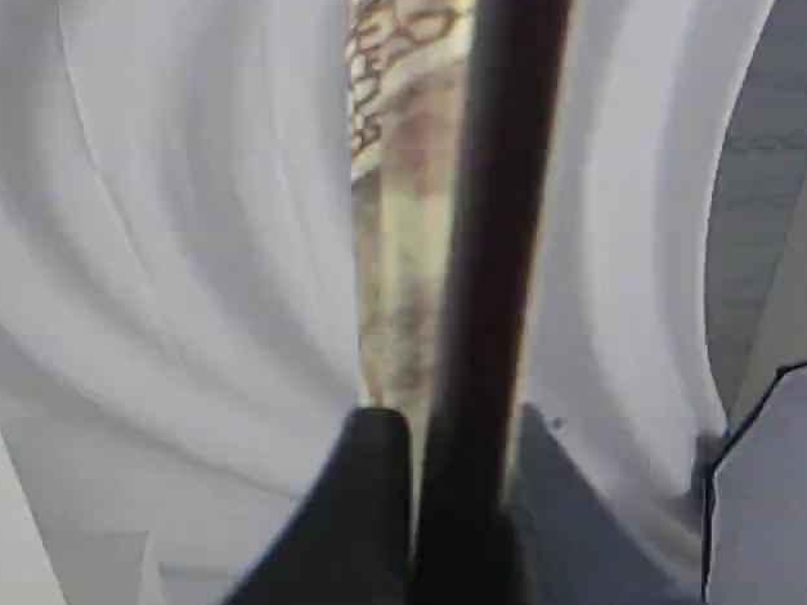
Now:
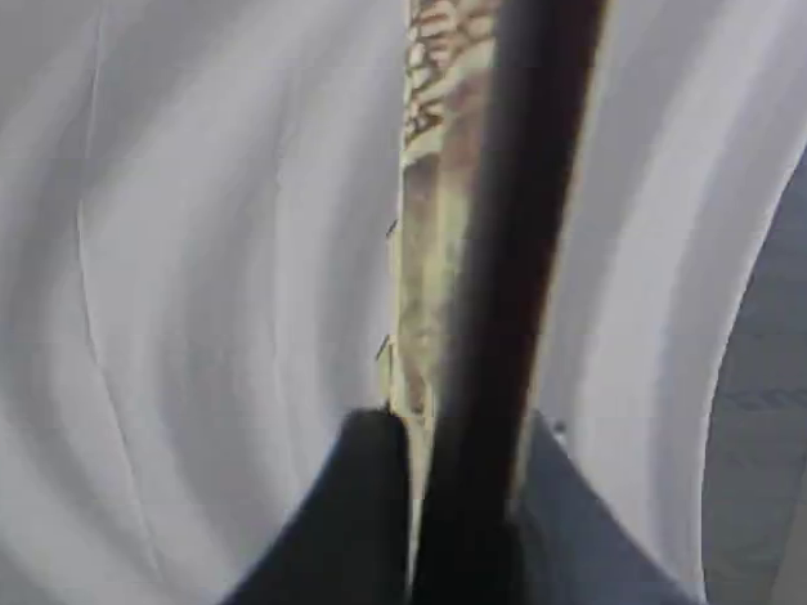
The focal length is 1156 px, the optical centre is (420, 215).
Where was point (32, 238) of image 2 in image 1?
[13, 39]
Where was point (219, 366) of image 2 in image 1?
[218, 158]
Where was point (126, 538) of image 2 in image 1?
[142, 329]
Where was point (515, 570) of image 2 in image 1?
on the gripper
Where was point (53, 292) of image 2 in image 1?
[41, 94]
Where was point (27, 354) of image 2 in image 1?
[22, 157]
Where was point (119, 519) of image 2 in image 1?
[132, 311]
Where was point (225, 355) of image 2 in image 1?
[224, 148]
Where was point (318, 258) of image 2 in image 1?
[311, 43]
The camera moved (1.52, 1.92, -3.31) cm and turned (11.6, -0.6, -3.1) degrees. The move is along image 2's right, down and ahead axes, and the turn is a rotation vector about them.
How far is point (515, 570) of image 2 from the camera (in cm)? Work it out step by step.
Match in image 1: it moves with the camera, so can't triangulate
Depth by eye ≈ 8.5 cm
